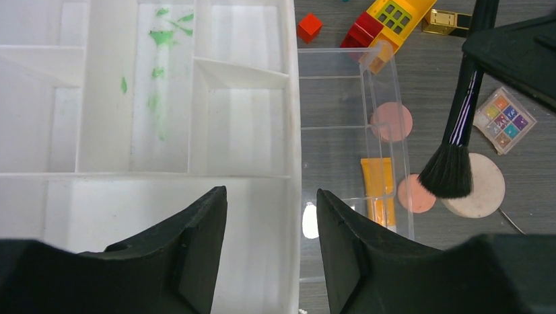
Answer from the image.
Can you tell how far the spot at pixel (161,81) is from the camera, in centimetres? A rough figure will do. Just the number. 20
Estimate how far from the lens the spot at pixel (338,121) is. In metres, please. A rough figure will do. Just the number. 0.41
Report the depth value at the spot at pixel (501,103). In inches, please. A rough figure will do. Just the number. 16
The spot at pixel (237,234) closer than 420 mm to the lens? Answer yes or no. Yes.
